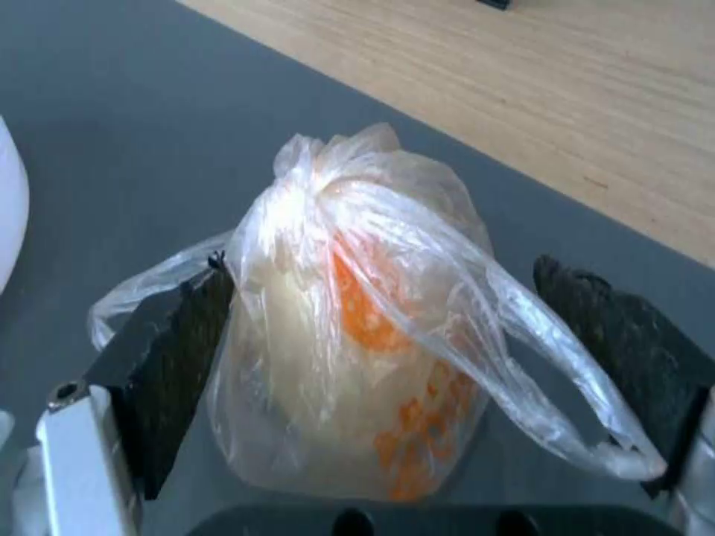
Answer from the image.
Relative to the camera, is the spot at (428, 129) nearer than the spot at (258, 33)? (Y/N) Y
How far is the spot at (39, 235) from me, looking through this camera? In centimeters, please. Leave out the unit. 17.3
Depth check: which is nearer the camera, the spot at (153, 147) or the spot at (485, 83)? spot at (153, 147)
